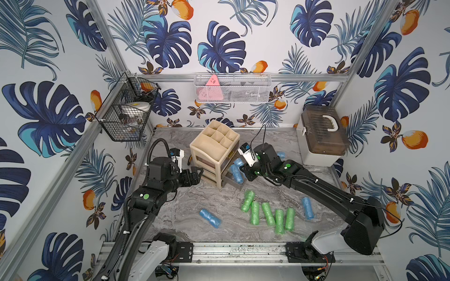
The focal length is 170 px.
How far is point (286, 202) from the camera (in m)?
0.91
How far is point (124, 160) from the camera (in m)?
0.97
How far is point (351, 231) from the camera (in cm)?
43.6
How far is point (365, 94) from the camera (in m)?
0.80
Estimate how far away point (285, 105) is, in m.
1.14
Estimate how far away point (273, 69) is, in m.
0.94
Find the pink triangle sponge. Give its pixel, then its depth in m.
(211, 92), 0.891 m
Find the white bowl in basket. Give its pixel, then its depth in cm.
(136, 109), 80.7 cm
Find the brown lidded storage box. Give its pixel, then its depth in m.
(322, 132), 1.006 m
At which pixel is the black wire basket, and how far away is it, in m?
(124, 114), 0.819 m
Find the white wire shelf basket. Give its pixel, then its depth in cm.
(219, 88), 93.4 cm
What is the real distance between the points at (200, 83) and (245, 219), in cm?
75.0
